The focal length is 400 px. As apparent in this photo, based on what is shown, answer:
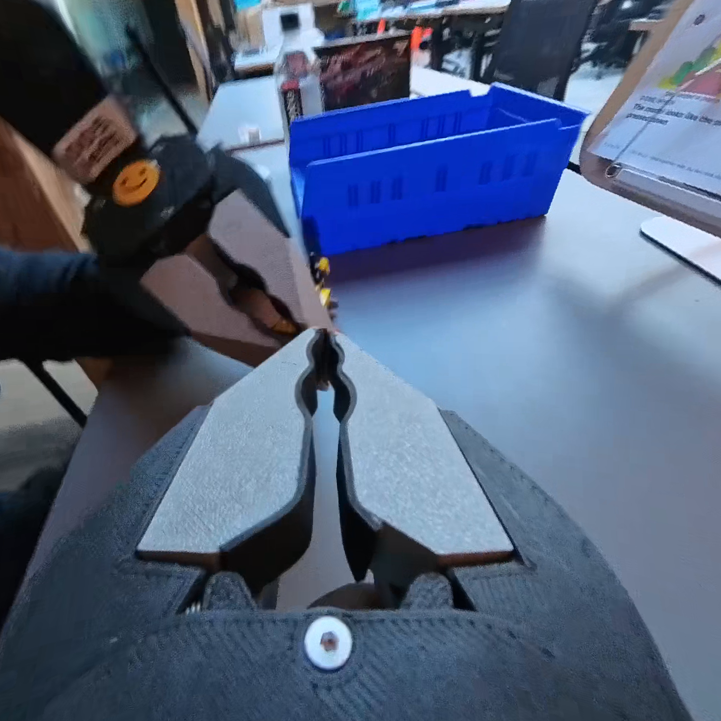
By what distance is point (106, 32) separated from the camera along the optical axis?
4.80m

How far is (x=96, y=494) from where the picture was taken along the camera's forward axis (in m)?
0.24

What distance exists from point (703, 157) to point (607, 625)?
386 millimetres

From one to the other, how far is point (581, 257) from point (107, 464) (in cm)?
45.1

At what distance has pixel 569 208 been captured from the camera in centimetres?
49.4

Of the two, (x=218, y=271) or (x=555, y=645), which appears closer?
(x=555, y=645)

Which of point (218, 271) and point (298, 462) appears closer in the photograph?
point (298, 462)

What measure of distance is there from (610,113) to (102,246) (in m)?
0.44

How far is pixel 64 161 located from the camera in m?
0.17

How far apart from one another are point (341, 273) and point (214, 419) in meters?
0.35

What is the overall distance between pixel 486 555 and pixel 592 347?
291 millimetres

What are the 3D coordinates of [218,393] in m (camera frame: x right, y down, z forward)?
(-0.115, 0.026, 0.303)

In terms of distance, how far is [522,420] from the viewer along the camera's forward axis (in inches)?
10.43

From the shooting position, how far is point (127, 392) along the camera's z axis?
12.20 inches

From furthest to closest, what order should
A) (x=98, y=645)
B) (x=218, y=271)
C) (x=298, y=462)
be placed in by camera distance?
(x=218, y=271)
(x=298, y=462)
(x=98, y=645)

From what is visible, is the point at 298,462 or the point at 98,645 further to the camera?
the point at 298,462

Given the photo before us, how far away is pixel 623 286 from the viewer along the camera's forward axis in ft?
1.21

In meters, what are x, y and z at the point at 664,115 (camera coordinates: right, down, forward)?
(0.242, -0.198, 0.351)

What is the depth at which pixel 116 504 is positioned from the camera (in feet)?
0.22

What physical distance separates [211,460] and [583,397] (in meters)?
0.27

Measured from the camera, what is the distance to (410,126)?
0.56 meters

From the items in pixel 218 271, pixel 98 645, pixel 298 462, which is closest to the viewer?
pixel 98 645

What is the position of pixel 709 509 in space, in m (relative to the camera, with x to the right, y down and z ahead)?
(0.175, 0.076, 0.216)
